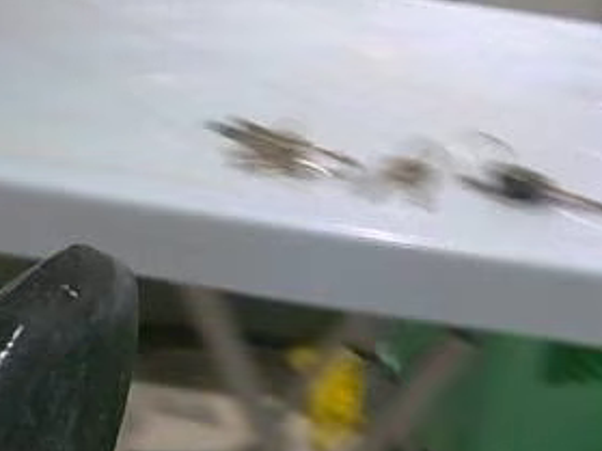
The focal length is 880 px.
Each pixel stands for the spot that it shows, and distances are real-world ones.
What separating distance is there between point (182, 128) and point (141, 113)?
33 mm

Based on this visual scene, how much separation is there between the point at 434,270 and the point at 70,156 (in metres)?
0.200

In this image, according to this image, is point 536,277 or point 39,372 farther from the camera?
point 536,277

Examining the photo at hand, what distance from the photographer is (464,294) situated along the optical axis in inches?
15.91

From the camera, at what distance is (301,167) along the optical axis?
484 millimetres

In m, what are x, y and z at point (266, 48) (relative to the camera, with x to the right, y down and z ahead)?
(-0.028, -0.148, 0.736)

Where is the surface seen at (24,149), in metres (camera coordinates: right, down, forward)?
(-0.142, -0.039, 0.461)

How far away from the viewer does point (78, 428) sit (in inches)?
3.21

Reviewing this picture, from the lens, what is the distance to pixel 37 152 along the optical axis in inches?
18.12

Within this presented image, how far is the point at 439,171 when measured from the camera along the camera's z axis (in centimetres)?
50.1

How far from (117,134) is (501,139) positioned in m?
0.247

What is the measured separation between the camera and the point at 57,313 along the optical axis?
8.1cm

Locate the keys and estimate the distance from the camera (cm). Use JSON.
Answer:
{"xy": [395, 169], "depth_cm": 49.7}

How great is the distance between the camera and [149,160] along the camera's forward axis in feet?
1.539

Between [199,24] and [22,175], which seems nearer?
[22,175]

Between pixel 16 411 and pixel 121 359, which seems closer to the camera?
pixel 16 411

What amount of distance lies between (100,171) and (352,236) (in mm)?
135

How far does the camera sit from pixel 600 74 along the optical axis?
2.651 feet
